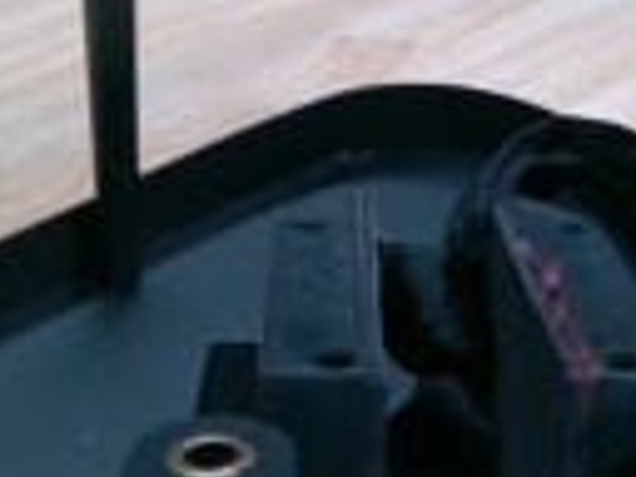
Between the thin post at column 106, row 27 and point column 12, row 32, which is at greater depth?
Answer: point column 12, row 32
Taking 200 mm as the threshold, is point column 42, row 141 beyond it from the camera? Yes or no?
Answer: yes
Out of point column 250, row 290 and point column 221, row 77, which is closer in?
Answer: point column 250, row 290
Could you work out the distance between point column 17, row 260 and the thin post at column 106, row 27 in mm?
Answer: 90 mm
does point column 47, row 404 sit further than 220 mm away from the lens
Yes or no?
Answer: yes
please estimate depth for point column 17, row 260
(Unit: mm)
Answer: 298 mm
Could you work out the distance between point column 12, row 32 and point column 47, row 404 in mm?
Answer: 164 mm
